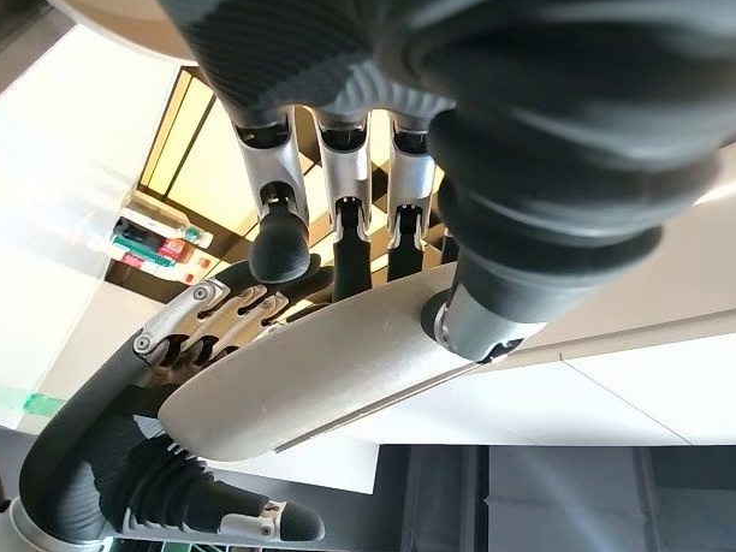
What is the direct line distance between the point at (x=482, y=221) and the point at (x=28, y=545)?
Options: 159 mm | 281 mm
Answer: 281 mm
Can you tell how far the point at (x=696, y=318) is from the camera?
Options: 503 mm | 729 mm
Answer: 503 mm
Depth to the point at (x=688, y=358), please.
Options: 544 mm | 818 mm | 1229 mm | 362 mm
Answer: 544 mm
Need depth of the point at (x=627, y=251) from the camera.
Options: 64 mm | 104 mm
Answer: 64 mm
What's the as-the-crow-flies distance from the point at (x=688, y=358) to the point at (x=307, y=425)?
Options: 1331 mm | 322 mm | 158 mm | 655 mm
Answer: 655 mm
